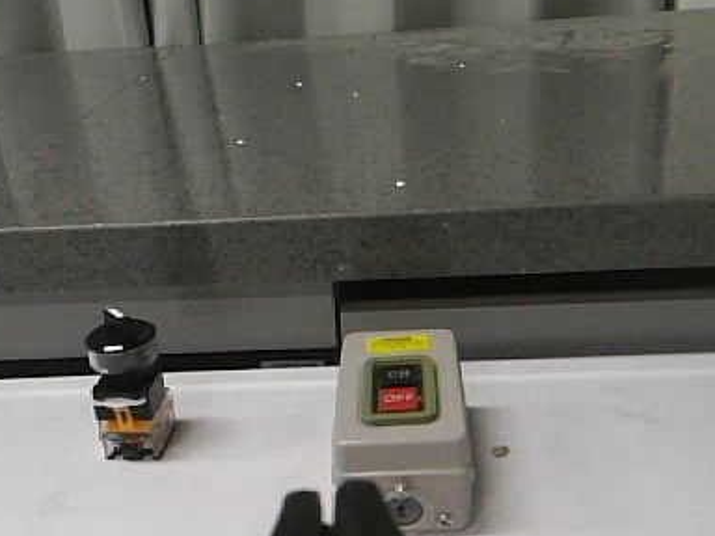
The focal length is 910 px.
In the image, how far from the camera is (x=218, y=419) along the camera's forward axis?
48.7 cm

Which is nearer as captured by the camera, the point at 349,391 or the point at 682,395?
the point at 349,391

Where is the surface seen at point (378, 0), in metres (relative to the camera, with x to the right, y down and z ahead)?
(0.023, -0.299, 1.047)

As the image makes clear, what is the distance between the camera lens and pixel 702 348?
52.2cm

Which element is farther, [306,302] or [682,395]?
[306,302]

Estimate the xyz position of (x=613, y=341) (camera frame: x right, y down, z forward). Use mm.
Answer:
(144, 42, 523)

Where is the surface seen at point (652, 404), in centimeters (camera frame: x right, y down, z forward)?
(15.1, 7.0, 47.4)

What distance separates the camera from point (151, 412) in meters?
0.45

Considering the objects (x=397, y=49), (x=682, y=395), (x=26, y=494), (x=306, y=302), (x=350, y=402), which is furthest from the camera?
(x=397, y=49)

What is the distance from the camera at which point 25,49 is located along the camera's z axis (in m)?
1.10

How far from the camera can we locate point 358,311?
0.52 m

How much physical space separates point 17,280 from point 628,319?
1.122 ft

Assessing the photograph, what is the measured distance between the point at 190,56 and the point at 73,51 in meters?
0.19

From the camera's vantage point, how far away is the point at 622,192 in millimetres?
495

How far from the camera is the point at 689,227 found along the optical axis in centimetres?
48.1

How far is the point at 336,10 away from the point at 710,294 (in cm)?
68.4

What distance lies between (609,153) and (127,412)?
12.65 inches

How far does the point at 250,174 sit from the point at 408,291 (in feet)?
0.43

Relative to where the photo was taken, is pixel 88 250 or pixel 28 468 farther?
pixel 88 250

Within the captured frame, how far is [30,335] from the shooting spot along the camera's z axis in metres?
0.54

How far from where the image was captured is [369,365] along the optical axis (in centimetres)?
42.6

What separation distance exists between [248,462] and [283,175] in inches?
7.59

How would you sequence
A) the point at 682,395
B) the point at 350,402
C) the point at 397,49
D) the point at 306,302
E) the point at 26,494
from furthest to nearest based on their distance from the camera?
the point at 397,49 → the point at 306,302 → the point at 682,395 → the point at 26,494 → the point at 350,402
